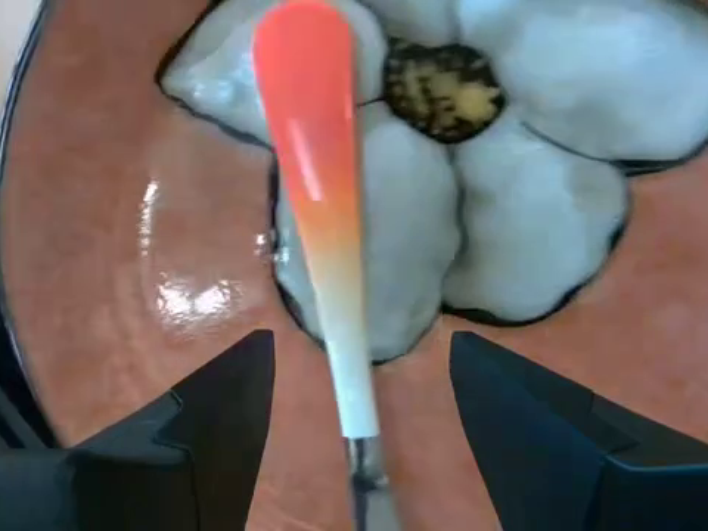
<question>How far apart, point to point, are the point at x=515, y=291 and the orange-handled knife at x=320, y=221 in meters?</question>
<answer>0.052 metres.</answer>
<question>Find the depth of the point at x=515, y=291. [meters]</question>
<answer>0.123 metres.</answer>
<question>Quick one: depth of the orange-handled knife at x=320, y=221 in meters?</question>
<answer>0.113 metres.</answer>
<question>How long would a straight line from the point at x=158, y=422 to the point at x=101, y=248 be in meters?</question>
<answer>0.086 metres.</answer>
<question>which of the point at x=158, y=422 and the point at x=101, y=248 does the camera see from farther away</question>
<answer>The point at x=101, y=248.</answer>
<question>Need depth of the point at x=207, y=133 from the camera. [meters]</question>
<answer>0.119 metres.</answer>
<question>Is distance camera to the point at x=450, y=258 smaller than 0.2 metres? Reply YES or NO.</question>
<answer>YES.</answer>
<question>Guess how far the point at x=331, y=49 is from the lens. [meters]</question>
<answer>0.107 metres.</answer>
